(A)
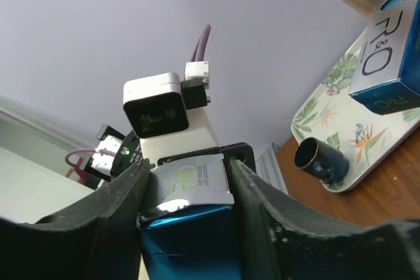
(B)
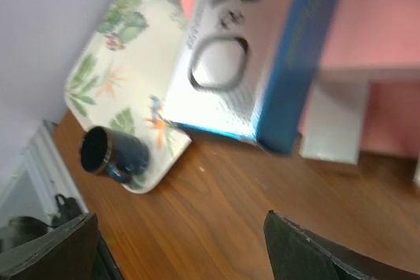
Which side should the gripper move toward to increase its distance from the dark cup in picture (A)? left
